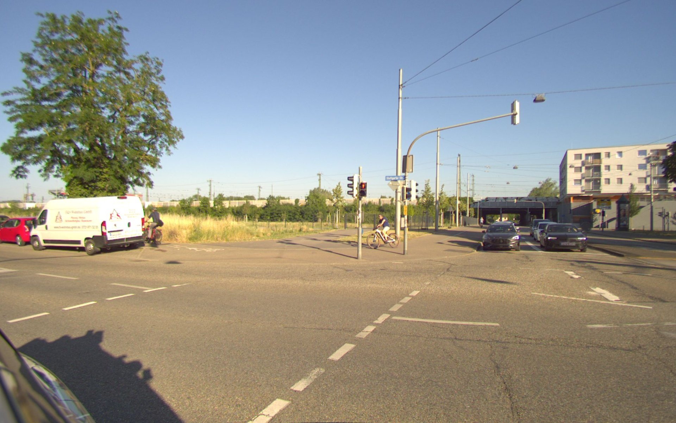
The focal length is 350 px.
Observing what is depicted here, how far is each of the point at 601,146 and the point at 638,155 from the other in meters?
6.66

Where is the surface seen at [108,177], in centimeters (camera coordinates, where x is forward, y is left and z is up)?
(2604, 1660, 239)

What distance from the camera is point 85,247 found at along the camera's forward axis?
49.9ft

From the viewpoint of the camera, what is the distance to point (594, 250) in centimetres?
1799

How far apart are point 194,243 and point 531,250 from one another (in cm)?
1801

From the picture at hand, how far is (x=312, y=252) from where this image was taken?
51.2 feet

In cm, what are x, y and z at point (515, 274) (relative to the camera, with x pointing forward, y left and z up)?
(940, -490, -167)

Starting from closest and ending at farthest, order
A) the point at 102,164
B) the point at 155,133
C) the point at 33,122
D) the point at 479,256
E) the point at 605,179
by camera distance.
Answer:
1. the point at 479,256
2. the point at 33,122
3. the point at 102,164
4. the point at 155,133
5. the point at 605,179

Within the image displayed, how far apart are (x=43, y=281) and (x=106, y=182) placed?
21.3m

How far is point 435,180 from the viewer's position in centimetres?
3548

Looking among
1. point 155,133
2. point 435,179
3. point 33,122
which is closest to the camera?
point 33,122

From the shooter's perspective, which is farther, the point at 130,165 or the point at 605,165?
the point at 605,165

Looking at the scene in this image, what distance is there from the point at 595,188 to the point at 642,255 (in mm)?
77992

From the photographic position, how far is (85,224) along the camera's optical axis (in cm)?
1514

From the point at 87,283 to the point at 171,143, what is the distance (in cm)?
2216

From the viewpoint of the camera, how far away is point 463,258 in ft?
46.3

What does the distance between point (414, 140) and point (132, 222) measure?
13246mm

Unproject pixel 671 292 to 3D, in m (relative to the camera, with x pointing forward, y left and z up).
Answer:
(6.98, -6.74, -1.58)

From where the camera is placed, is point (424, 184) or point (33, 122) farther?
point (424, 184)

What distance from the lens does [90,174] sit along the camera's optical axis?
2424 centimetres

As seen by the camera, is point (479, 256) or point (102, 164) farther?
point (102, 164)

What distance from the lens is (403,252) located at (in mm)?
16185

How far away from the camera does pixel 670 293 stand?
686cm
